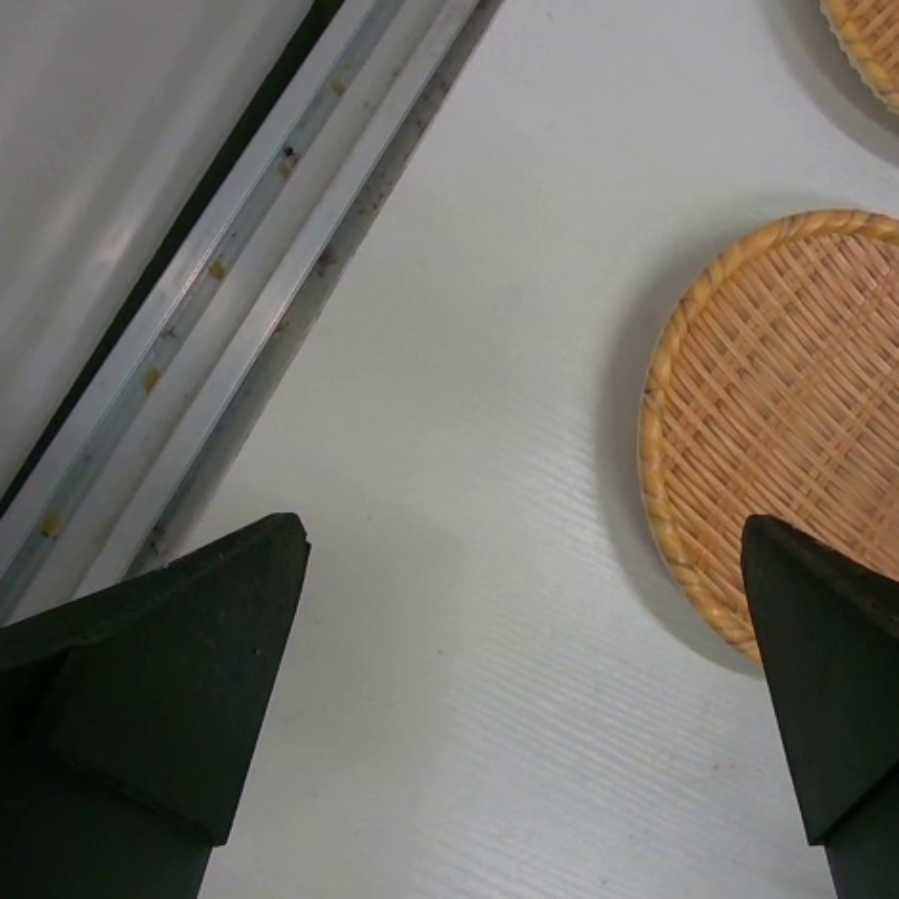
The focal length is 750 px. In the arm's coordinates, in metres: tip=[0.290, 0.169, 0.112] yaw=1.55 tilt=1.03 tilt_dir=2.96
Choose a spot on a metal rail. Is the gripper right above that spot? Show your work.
Metal rail: at (232, 308)
Going straight down, the gripper lands at: (464, 537)
Offset right in the image ~ -0.080 m
Offset up in the image ~ 0.082 m
Image right, in the arm's axes = (cos(yaw), sin(yaw)) = (cos(1.55), sin(1.55)) = (0.021, 1.000)
Image up, in the arm's axes = (-sin(yaw), cos(yaw)) = (-1.000, 0.021)
Move = offset right * image right + offset up * image up = -0.080 * (0.021, 1.000) + 0.082 * (-1.000, 0.021) = (-0.084, -0.078) m
New position = tip + move = (0.290, 0.169) + (-0.084, -0.078) = (0.206, 0.091) m
Length of the move = sqrt((-0.084)**2 + (-0.078)**2) = 0.115 m
Lined up (within 0.02 m)? 0.115 >= 0.02, so no
